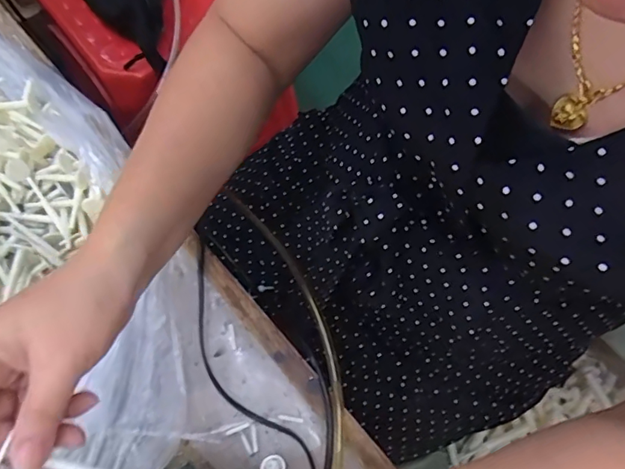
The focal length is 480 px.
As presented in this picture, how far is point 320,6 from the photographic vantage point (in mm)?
323

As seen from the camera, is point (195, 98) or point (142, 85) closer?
point (195, 98)

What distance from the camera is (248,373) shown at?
0.41 m

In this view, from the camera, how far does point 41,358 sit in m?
0.24

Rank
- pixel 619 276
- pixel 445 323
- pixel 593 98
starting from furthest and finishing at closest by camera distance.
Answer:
pixel 445 323
pixel 593 98
pixel 619 276

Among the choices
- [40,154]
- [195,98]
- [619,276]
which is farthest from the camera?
[40,154]

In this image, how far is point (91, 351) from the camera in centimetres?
25.3

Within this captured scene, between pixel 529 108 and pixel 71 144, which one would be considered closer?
pixel 529 108

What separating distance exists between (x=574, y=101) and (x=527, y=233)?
7.3 centimetres

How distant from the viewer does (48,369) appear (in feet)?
0.78

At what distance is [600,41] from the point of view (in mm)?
214

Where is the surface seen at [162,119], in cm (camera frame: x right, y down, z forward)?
(-10.1, -7.7, 32.4)

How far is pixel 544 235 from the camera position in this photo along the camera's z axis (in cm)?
21.3

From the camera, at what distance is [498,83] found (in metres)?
0.21

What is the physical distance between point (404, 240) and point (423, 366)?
0.571 feet

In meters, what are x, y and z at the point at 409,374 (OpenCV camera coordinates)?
(0.095, 0.138, 0.473)

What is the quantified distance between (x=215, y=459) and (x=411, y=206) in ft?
0.85

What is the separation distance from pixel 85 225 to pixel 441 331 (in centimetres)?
32.1

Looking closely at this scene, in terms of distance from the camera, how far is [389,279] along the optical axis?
36.7 centimetres

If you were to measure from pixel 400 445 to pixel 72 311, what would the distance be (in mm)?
370

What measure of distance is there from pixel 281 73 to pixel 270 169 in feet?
0.51

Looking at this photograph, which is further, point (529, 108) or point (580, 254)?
point (529, 108)

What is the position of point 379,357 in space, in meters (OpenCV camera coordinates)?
(0.067, 0.124, 0.483)
